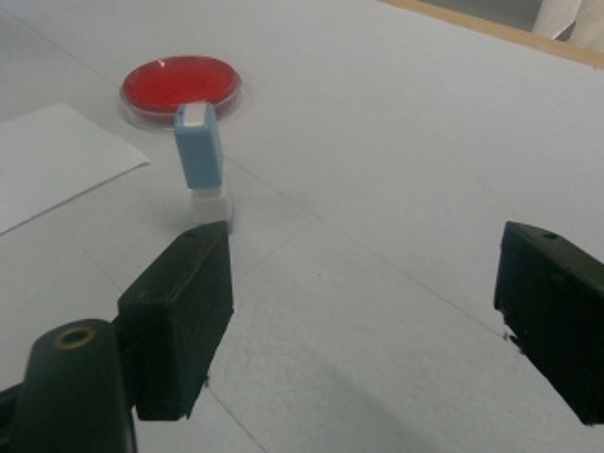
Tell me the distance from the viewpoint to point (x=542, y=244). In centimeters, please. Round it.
It's about 8 cm away.

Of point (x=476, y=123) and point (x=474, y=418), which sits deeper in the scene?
I'd go with point (x=476, y=123).

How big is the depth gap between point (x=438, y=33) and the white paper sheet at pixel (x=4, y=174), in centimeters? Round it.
About 15 cm.

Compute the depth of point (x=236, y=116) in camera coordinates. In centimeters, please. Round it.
Roughly 28 cm.

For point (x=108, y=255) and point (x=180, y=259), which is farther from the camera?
That's point (x=108, y=255).

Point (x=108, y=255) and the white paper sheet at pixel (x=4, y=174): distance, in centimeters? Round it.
Roughly 10 cm.

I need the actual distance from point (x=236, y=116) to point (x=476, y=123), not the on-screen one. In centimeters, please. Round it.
That's roughly 16 cm.

